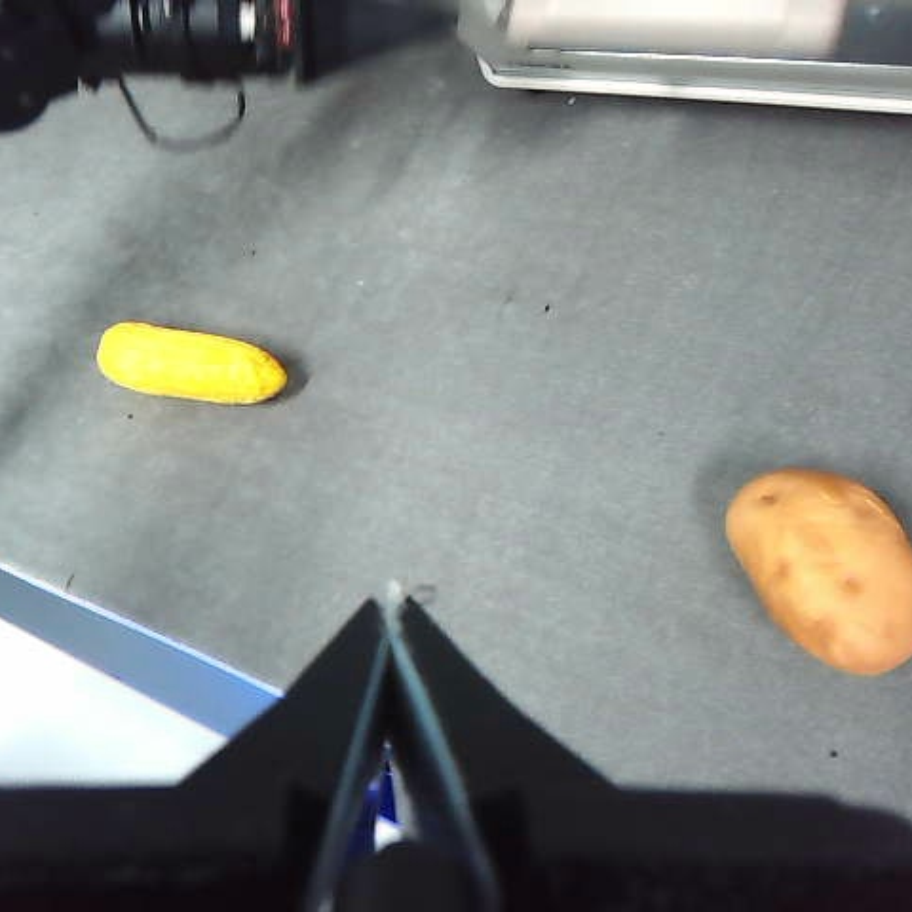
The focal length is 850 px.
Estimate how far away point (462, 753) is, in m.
0.085
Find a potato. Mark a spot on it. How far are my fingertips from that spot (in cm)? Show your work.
Where the fingertips would meet: at (392, 618), depth ≈ 13.4 cm
Potato: at (833, 572), depth ≈ 33.5 cm
Forward = object depth - fingertip depth = 33.5 - 13.4 = 20.1 cm
Right of the fingertips ≈ 17.1 cm
Down from the fingertips ≈ 2.1 cm
Straight-line distance = √(forward² + right² + down²) = √(20.1² + 17.1² + 2.1²) = 26.5 cm
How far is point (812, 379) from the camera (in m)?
0.427
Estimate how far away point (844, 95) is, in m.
0.448
